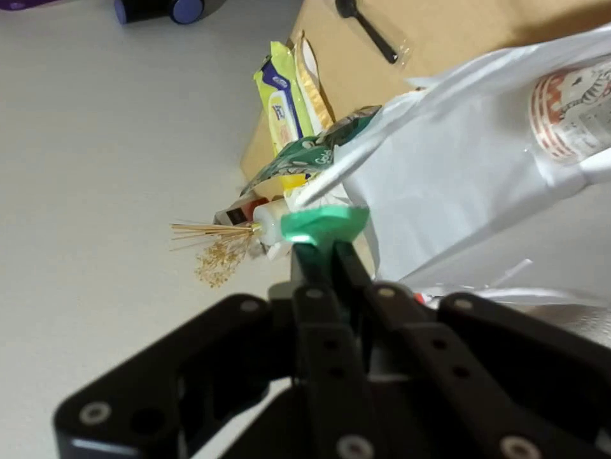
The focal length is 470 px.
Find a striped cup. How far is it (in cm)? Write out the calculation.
Position in the image: (590, 108)
Edges: (583, 68), (603, 149)
Size in pixels = √((603 - 583)² + (149 - 68)²) = 83 px
True size ≈ 6.2 cm
Distance = focal length · true size / size in pixels = 470 · 6.2 / 83 = 35.1 cm
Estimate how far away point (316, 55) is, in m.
0.732
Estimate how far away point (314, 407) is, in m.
0.078
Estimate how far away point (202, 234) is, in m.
0.911
